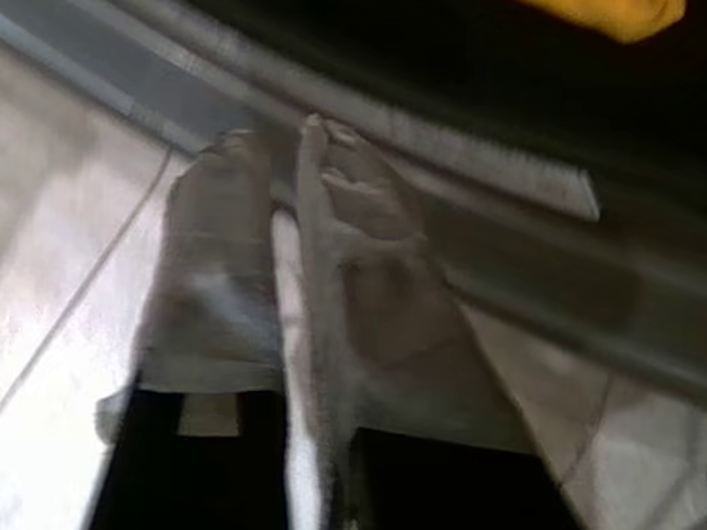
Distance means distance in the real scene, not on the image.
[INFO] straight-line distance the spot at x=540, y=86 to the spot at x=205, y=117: 12.8 cm
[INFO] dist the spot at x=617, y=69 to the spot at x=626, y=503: 45.6 cm
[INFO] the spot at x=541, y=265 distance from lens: 29.3 cm
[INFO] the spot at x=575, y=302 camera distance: 29.1 cm
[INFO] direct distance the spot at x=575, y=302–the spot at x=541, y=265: 1.5 cm
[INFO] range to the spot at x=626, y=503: 63.2 cm
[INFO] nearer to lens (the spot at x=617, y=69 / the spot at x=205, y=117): the spot at x=617, y=69
